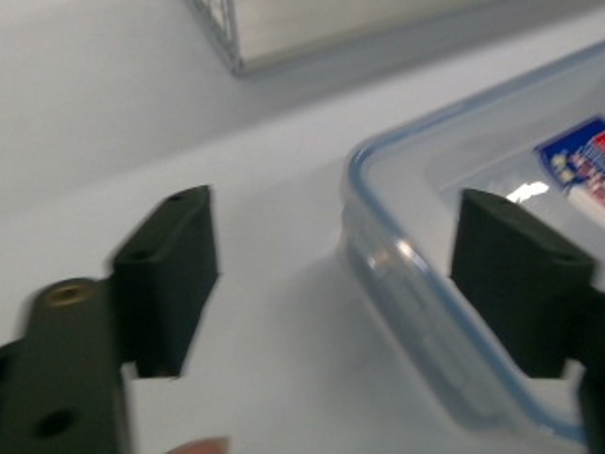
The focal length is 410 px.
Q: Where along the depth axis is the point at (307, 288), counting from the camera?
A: 7.7 inches
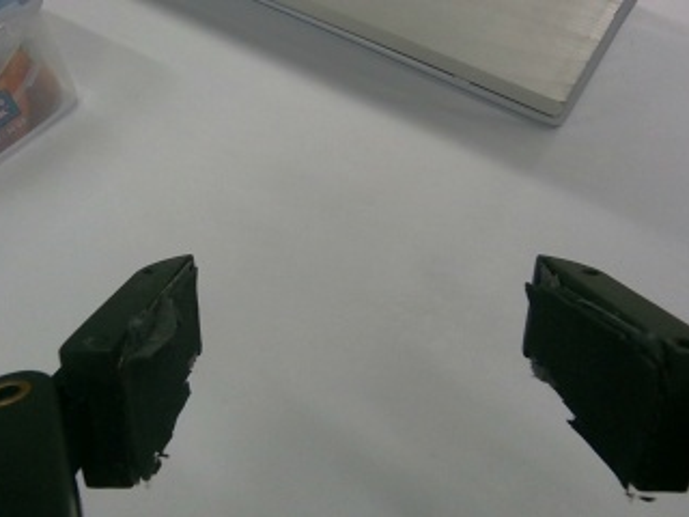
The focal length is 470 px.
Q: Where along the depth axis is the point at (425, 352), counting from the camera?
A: 7.3 inches
